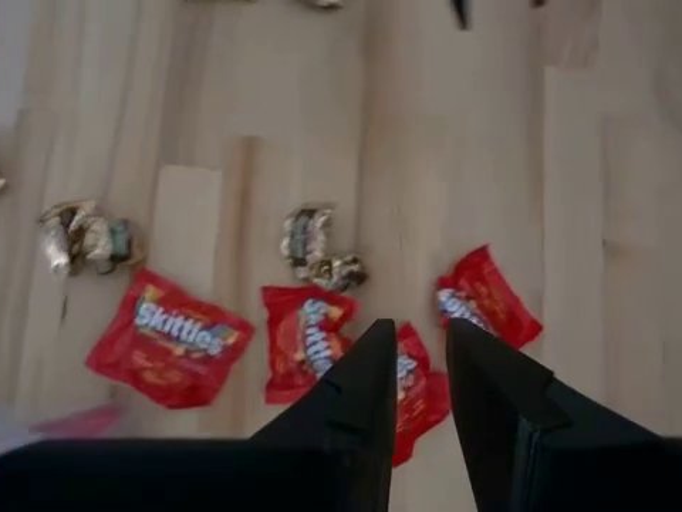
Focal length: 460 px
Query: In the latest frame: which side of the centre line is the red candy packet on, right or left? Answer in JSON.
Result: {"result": "left"}
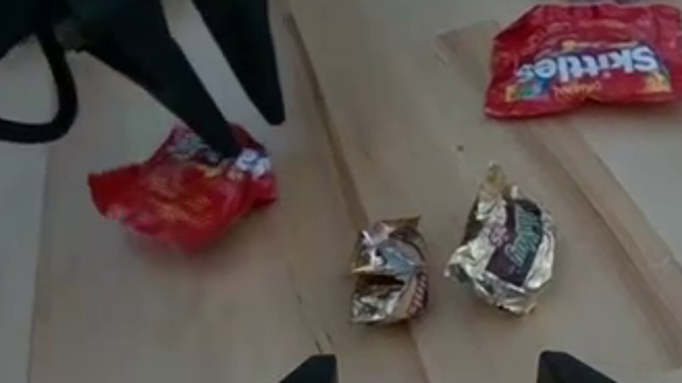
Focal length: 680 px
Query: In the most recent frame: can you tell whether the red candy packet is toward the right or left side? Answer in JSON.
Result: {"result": "left"}
